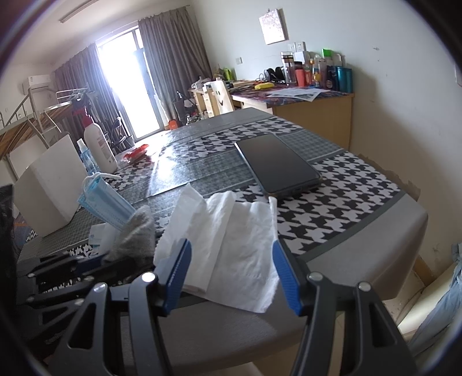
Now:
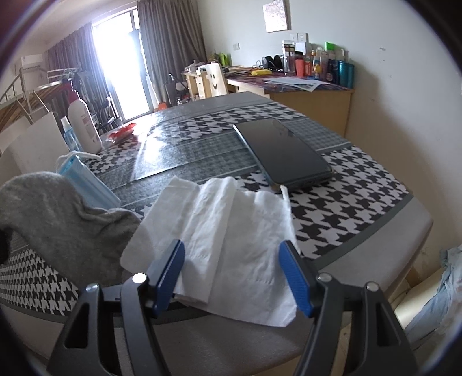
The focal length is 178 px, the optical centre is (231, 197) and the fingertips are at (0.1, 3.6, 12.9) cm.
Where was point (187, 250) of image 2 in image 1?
[193, 250]
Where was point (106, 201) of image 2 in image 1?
[127, 213]
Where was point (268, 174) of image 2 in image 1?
[262, 185]
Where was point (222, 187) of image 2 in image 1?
[222, 200]
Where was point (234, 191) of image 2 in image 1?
[232, 203]
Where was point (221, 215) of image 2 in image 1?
[220, 222]
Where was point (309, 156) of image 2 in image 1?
[300, 166]
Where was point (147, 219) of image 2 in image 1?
[162, 227]
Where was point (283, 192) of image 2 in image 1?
[270, 202]
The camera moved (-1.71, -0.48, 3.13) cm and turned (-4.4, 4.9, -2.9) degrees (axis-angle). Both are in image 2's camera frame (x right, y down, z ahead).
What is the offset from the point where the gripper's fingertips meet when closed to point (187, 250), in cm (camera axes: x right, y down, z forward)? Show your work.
In image 1: (193, 250)
Lens distortion: small
Corrected for the turn = (193, 250) rotated by (4.4, -4.9, 2.9) degrees = (175, 234)
Disparity in y = 234 − 250 = -16 px
Pixels from centre = 234 − 197 = 37 px
Depth = (focal length × move down − pixels from centre × move ahead) / disparity = (178 × (-0.48) − 37 × 3.13) / (-16) = (-85.44 − 115.81) / (-16) = -201.25 / (-16) = 12.6 cm
Right of the camera ≈ -3.3 cm
Down from the camera ≈ 4.0 cm
From the fingertips = (right, down, depth) − fingertips = (-3.3, 4.0, 12.6) − (0.1, 3.6, 12.9) = (-3.4, 0.4, -0.3) cm
Would closing now pinch that exact spot? maybe
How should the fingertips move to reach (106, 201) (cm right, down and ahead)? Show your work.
In image 1: (127, 213)
Lens distortion: too large to triangulate
Depth ≈ 14.5 cm
Right of the camera ≈ -12.6 cm
Down from the camera ≈ 0.4 cm
From the fingertips = (right, down, depth) − fingertips = (-12.6, 0.4, 14.5) − (0.1, 3.6, 12.9) = (-12.7, -3.2, 1.6) cm
Would closing now pinch that exact spot? no
